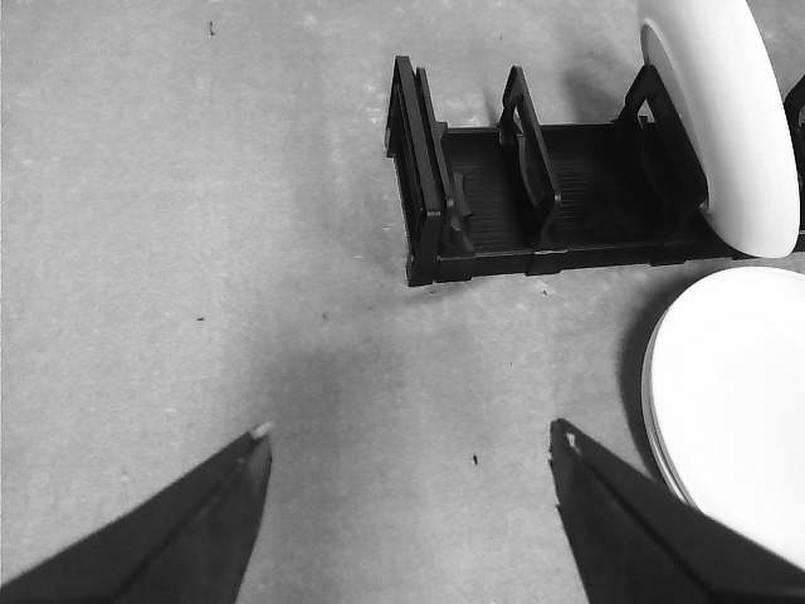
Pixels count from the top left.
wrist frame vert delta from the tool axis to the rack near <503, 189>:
Up by 0.004 m.
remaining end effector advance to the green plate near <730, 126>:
0.182 m.
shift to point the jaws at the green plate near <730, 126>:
Right by 0.151 m / up by 0.054 m.
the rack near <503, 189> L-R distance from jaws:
Right by 0.064 m.
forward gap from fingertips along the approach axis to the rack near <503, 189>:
0.304 m.
